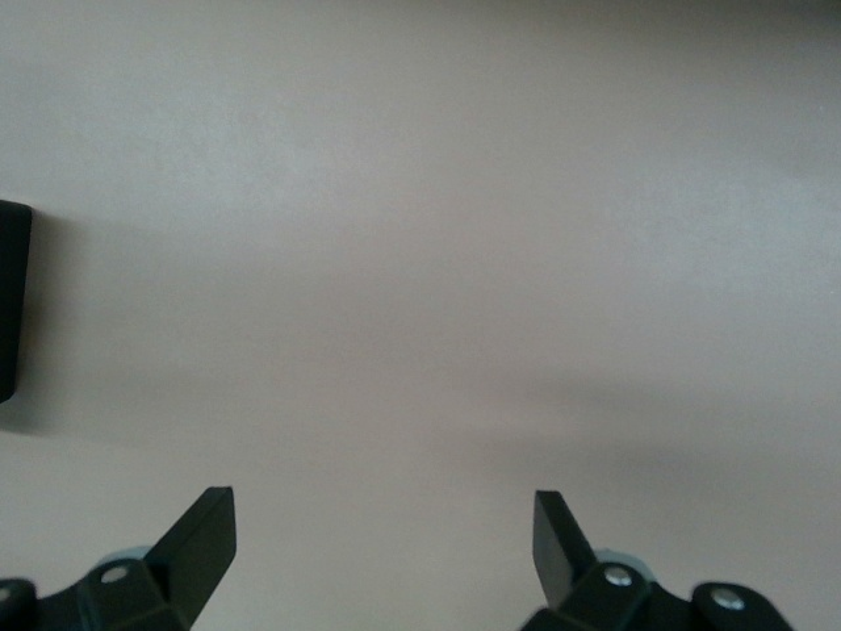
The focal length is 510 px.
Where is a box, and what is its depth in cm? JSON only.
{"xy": [9, 303], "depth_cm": 53.8}
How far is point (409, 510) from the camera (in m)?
0.579
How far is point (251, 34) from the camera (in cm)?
51.6
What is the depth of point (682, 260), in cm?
53.7
